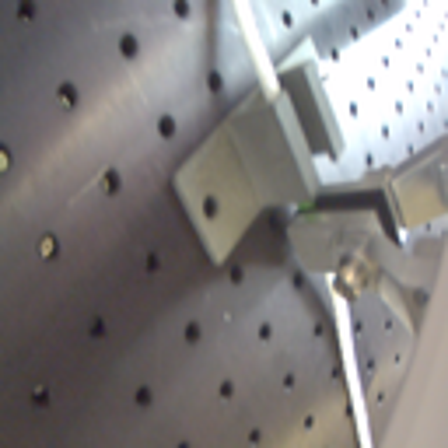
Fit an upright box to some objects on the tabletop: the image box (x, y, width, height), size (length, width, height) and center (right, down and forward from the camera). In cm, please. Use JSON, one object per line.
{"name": "gray metal bracket", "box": [175, 38, 168, 228], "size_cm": [9.0, 3.1, 3.0], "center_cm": [2.5, -2.8, 14.1]}

